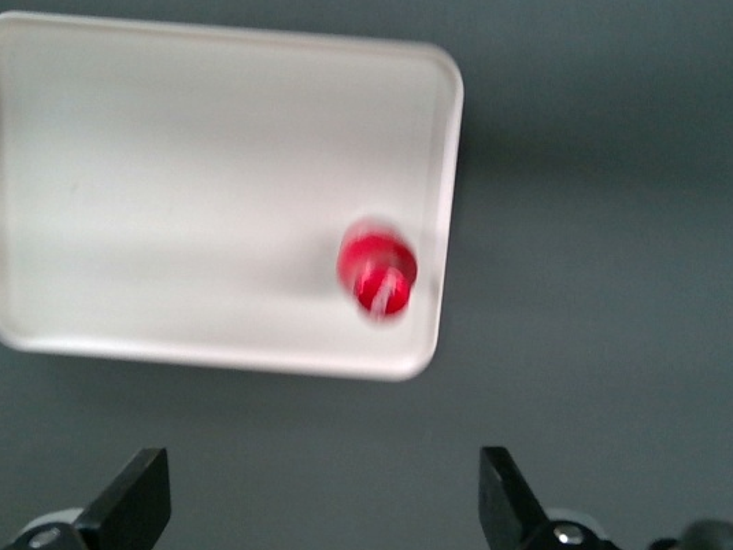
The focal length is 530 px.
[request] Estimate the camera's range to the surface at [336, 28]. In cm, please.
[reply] 39.8cm, roughly.
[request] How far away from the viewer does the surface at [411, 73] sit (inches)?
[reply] I'd estimate 16.0in.
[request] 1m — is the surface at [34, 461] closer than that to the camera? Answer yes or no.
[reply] Yes.
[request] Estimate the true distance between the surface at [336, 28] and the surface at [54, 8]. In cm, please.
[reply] The distance is about 21.2cm.
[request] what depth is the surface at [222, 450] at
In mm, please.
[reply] Somewhere near 453mm.
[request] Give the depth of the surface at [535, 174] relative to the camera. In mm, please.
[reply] It's about 425mm away.
